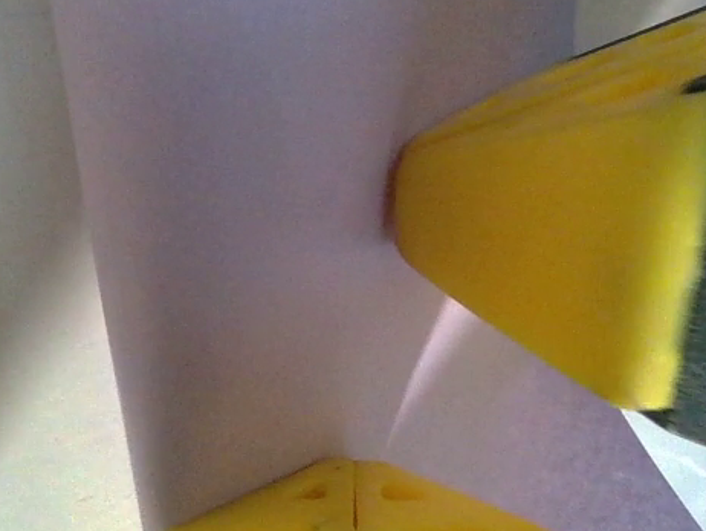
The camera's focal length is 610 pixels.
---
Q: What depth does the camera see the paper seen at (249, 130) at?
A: 7.5 centimeters
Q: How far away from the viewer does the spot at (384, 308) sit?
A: 9.5 centimeters
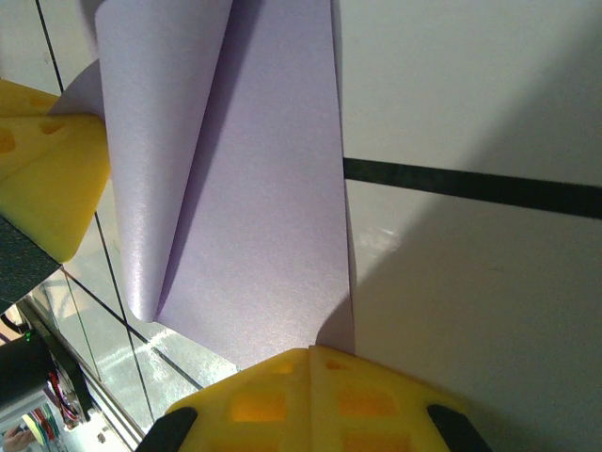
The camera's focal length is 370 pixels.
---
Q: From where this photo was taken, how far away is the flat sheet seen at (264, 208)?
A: 8.8 centimeters
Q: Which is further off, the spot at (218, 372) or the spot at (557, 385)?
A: the spot at (218, 372)
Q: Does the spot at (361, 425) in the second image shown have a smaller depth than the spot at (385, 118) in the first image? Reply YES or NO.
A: YES
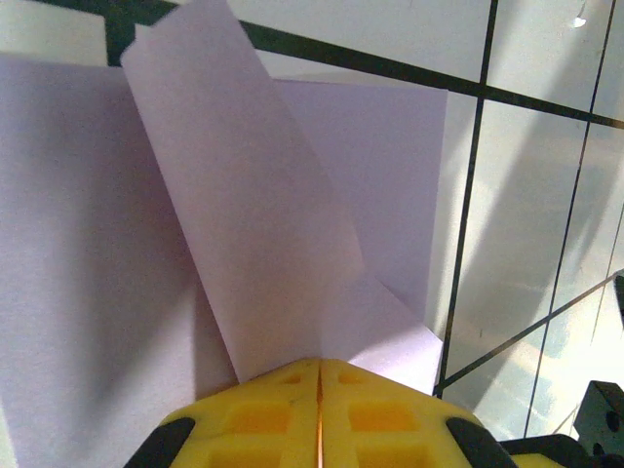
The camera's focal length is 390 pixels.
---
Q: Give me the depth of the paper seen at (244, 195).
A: 6.5 centimeters
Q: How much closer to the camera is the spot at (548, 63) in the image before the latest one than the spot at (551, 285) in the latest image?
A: 14.8 centimeters
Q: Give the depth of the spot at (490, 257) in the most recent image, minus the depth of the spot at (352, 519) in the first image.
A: 7.0 centimeters
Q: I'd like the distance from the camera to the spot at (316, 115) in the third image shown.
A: 7.8 centimeters
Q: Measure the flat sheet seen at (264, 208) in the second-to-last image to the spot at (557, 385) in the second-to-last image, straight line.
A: 6.4 centimeters
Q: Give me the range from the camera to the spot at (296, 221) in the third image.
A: 7.4 centimeters
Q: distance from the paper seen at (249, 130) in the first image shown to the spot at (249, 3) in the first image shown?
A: 1.5 centimeters
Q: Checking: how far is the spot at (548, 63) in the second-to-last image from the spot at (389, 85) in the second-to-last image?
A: 2.1 centimeters
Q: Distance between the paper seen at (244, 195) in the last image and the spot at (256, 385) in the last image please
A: 3.8 centimeters
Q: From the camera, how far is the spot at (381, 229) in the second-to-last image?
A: 6.7 centimeters
